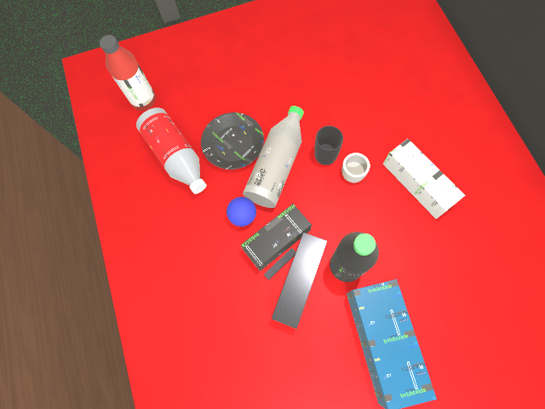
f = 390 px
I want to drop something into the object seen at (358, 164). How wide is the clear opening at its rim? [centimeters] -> 4.2 centimeters
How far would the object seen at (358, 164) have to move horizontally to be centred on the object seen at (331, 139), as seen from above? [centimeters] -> 6.7 centimeters
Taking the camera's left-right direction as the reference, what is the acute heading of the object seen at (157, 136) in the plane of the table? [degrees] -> 54°
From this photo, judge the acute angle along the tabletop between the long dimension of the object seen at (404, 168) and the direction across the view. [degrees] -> 52°
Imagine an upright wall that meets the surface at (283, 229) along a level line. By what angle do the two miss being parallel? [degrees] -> 90°
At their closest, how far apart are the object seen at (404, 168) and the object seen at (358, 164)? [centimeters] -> 3.7 centimeters
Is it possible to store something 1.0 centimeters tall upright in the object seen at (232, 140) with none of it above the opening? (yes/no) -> yes
